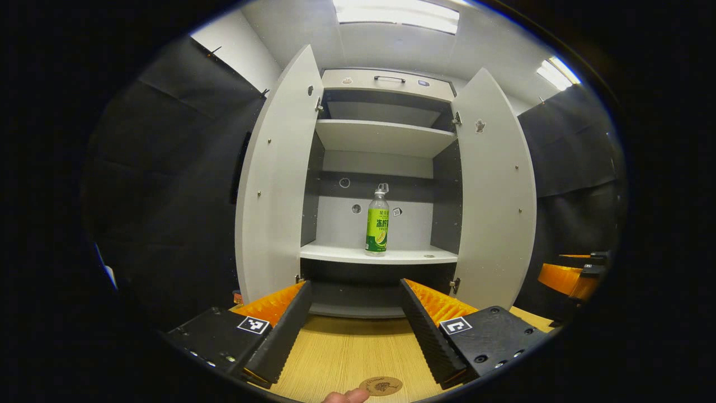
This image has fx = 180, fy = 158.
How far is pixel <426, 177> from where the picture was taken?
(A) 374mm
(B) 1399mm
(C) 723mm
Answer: (C) 723mm
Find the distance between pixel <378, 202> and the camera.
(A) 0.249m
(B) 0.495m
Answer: (B) 0.495m
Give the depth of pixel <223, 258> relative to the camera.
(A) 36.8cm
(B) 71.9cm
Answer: (B) 71.9cm
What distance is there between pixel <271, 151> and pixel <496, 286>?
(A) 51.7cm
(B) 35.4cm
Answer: (A) 51.7cm
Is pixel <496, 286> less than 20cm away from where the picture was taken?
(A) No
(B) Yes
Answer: (A) No
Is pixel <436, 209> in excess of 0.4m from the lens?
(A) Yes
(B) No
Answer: (A) Yes
